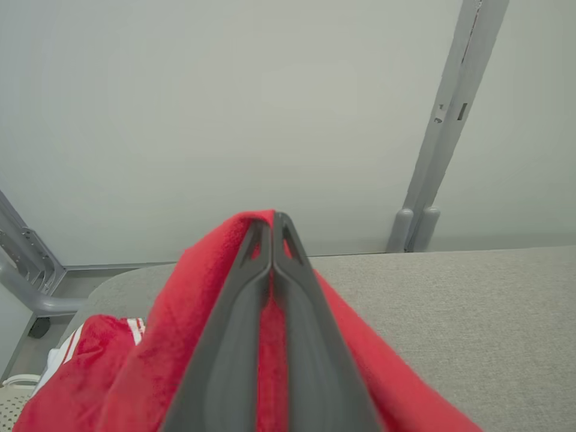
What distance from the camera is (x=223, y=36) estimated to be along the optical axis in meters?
0.47

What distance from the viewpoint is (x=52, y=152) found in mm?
573

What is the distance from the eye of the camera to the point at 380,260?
0.48m

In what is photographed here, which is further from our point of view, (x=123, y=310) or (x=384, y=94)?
(x=384, y=94)

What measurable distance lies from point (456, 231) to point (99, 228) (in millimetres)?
938

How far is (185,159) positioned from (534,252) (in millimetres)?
650

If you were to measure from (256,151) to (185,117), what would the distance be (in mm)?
158

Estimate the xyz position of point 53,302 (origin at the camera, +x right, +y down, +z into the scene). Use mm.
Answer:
(-602, 225, 699)

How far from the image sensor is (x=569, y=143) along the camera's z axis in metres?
0.66

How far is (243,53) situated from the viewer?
0.49 meters

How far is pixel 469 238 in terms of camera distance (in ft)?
2.75

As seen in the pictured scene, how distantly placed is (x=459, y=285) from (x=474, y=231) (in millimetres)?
468

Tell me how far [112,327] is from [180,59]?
44.0 centimetres

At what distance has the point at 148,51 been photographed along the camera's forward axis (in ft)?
1.56

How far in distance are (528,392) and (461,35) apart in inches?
20.98

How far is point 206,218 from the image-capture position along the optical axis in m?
0.72

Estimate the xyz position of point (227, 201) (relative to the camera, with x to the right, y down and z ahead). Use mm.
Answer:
(-144, -34, 693)

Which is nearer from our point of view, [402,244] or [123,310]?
[123,310]

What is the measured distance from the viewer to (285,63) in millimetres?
512

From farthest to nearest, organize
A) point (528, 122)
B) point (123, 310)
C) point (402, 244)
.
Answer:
point (402, 244)
point (528, 122)
point (123, 310)

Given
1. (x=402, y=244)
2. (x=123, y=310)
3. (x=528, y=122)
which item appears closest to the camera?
(x=123, y=310)

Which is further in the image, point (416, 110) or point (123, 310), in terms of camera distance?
point (416, 110)

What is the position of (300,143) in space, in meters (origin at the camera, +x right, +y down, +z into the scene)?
(0.026, -0.151, 0.612)
